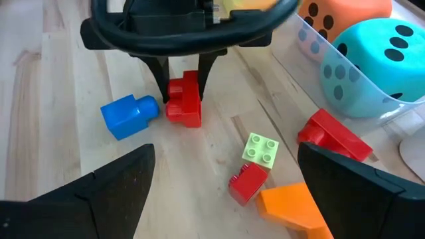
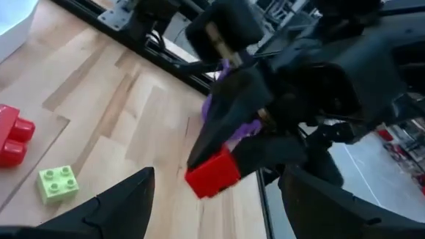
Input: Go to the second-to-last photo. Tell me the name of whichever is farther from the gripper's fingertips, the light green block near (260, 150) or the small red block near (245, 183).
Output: light green block
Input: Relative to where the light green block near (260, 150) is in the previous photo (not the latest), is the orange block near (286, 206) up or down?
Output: down
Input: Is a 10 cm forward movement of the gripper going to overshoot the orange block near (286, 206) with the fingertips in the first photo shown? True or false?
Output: true
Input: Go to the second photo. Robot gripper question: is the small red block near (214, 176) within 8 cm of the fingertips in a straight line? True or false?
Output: true
